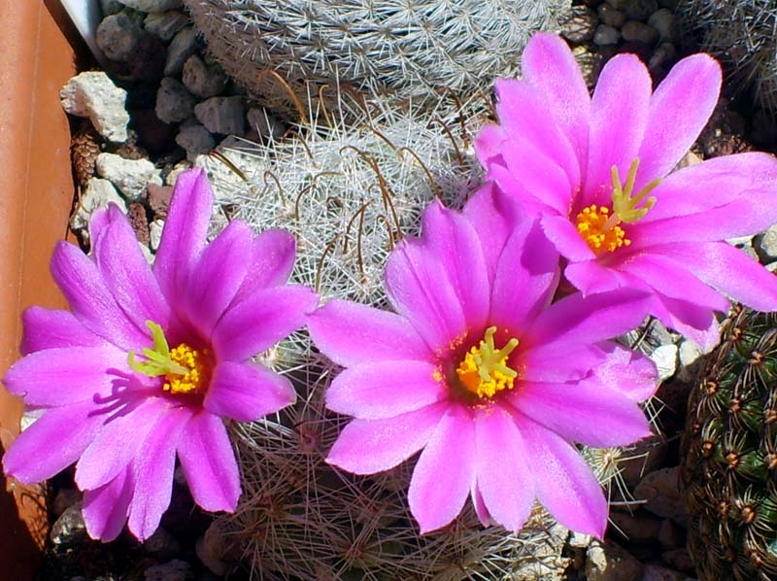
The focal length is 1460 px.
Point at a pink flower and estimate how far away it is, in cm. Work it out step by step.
Position in the image: (486, 373)
Endpoints: (387, 277), (605, 501)
Apparent size = sqrt((605 - 387)^2 + (501 - 277)^2) = 313 px
Actual size: about 3.2 cm
Depth = focal length * actual size / apparent size = 1460 * 3.2 / 313 = 14.9 cm
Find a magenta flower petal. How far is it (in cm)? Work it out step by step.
Position in the image: (617, 122)
Endpoints: (578, 237), (632, 54)
Apparent size = sqrt((632 - 578)^2 + (237 - 54)^2) = 191 px
Actual size: about 2.1 cm
Depth = focal length * actual size / apparent size = 1460 * 2.1 / 191 = 16.1 cm
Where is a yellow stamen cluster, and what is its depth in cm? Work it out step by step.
Position in the image: (620, 213)
Endpoints: (589, 246), (658, 179)
Apparent size = sqrt((658 - 589)^2 + (246 - 179)^2) = 96 px
Actual size: about 1.1 cm
Depth = focal length * actual size / apparent size = 1460 * 1.1 / 96 = 16.7 cm
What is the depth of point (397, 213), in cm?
17.7
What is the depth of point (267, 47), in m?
0.225
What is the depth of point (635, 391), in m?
0.153
